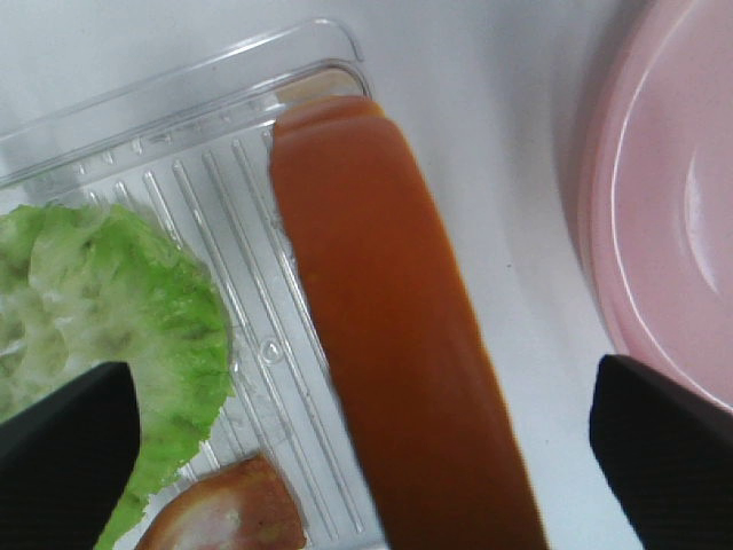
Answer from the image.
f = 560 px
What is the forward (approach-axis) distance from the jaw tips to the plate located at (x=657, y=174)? about 8.3 cm
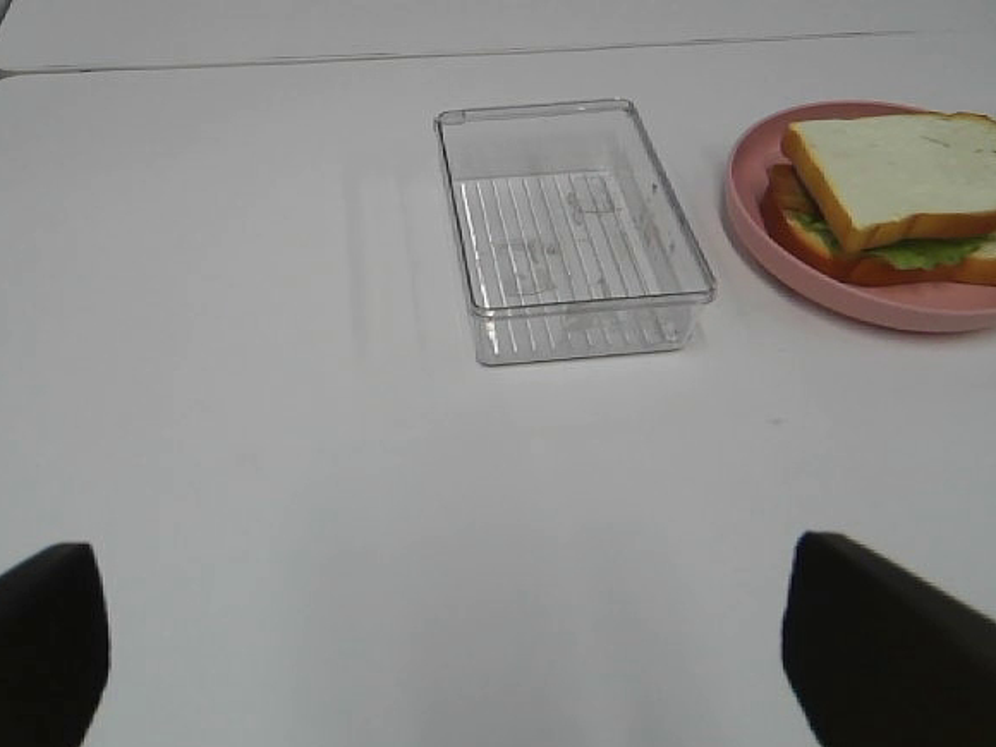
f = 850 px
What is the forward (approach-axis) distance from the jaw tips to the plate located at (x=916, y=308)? about 35.4 cm
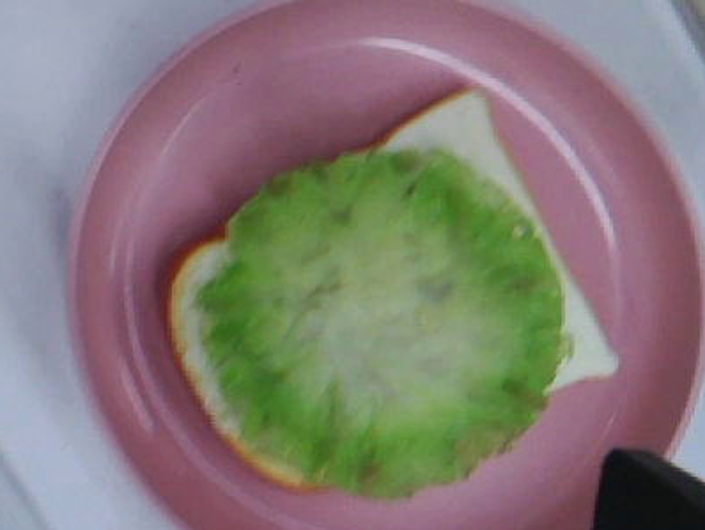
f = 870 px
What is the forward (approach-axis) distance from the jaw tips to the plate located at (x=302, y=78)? about 20.0 cm
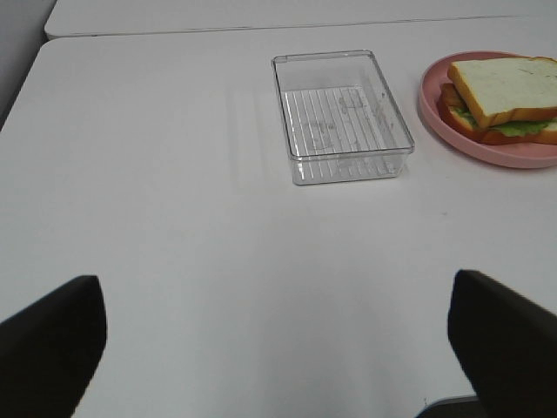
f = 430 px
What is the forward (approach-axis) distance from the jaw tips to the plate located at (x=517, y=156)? about 35.3 cm
